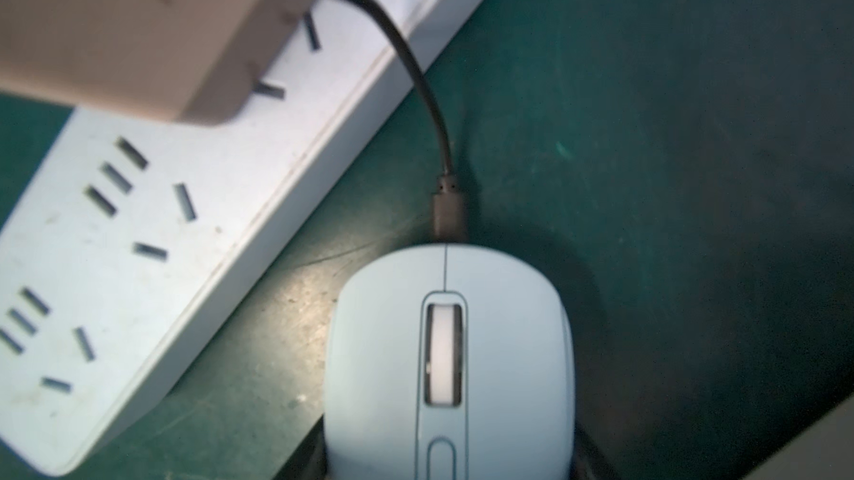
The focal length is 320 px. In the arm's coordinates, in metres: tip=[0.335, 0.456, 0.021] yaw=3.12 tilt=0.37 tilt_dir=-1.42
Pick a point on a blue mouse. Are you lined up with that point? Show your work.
Blue mouse: at (447, 395)
Going straight down, the gripper lands at: (440, 429)
Error right in the picture ≈ 0.003 m
Error up in the picture ≈ 0.022 m
Picture right, in the arm's axes = (cos(yaw), sin(yaw)) = (cos(3.12), sin(3.12)) = (-1.000, 0.022)
Picture up, in the arm's axes = (-sin(yaw), cos(yaw)) = (-0.022, -1.000)
Move = error right × picture right + error up × picture up = 0.003 × (-1.000, 0.022) + 0.022 × (-0.022, -1.000) = (-0.003, -0.022) m
Target = tip + move = (0.335, 0.456) + (-0.003, -0.022) = (0.332, 0.434) m
Distance to move = √((-0.003)² + (-0.022)²) = 0.022 m
Lined up (within 0.02 m)? 0.022 ≥ 0.02, so no
